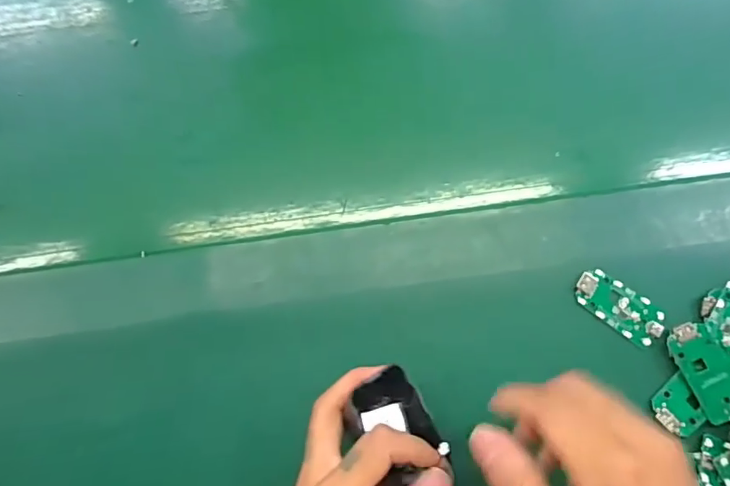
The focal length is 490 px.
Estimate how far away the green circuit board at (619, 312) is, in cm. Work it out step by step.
Endpoints: (578, 277), (663, 336)
Real span: about 7.3 cm
Apparent span = sqrt((663 - 578)^2 + (336 - 277)^2) = 103 px
Distance = focal length * real span / apparent span = 490 * 7.3 / 103 = 34.7 cm
